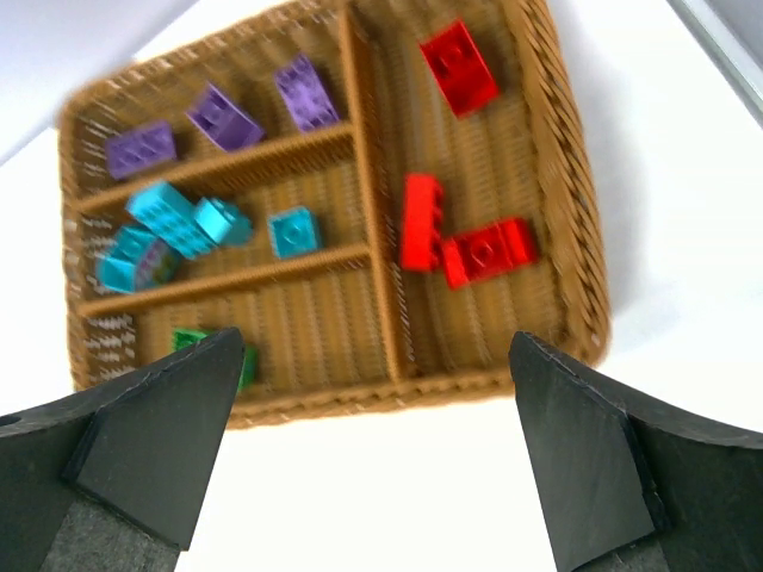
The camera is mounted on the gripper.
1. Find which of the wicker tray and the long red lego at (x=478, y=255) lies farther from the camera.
I'd go with the wicker tray.
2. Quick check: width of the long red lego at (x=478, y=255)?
About 0.031 meters, judging by the image.
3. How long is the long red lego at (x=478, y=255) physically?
Maybe 0.061 meters.
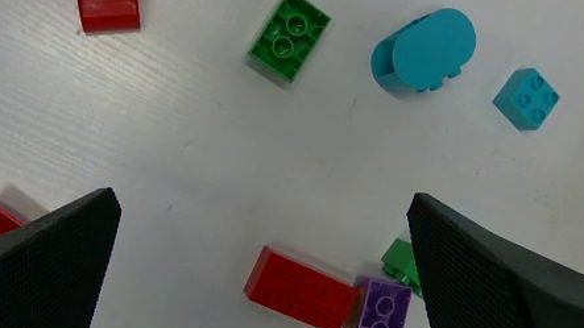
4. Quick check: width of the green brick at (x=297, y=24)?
About 0.031 meters, judging by the image.
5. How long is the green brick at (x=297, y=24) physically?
Maybe 0.046 meters.
